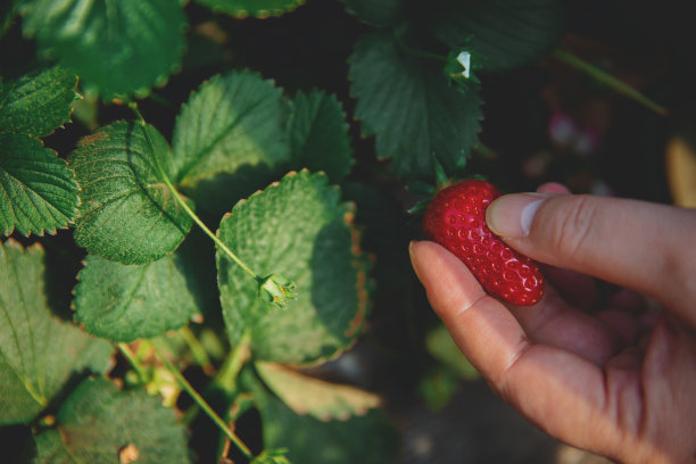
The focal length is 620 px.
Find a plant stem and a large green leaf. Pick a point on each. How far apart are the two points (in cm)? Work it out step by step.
Plant stem: at (188, 209), depth ~ 18.0 cm
Large green leaf: at (301, 257), depth ~ 21.7 cm
Offset across the image ~ 3.4 cm
Depth offset = 21.7 - 18.0 = 3.7 cm
Straight-line distance = sqrt(offset across the image**2 + depth offset**2) = sqrt(3.4**2 + 3.7**2) = 5.0 cm
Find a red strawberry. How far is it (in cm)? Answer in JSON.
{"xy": [481, 242], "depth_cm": 19.8}
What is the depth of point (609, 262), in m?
0.18
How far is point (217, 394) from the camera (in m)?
0.24
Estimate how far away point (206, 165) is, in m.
0.21
